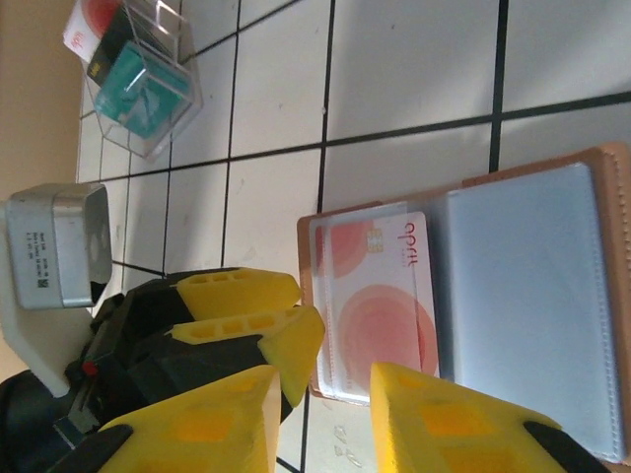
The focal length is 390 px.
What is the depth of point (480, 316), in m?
0.161
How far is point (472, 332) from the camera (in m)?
0.162
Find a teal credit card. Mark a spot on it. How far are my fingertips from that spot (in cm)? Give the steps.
Where the fingertips would meet: at (323, 384), depth ≈ 9.3 cm
Teal credit card: at (134, 98), depth ≈ 33.2 cm
Forward = object depth − fingertip depth = 33.2 − 9.3 = 23.9 cm
Right of the fingertips ≈ -15.7 cm
Down from the fingertips ≈ -15.7 cm
Distance = √(forward² + right² + down²) = √(23.9² + (-15.7)² + (-15.7)²) = 32.6 cm
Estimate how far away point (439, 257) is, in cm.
17.2
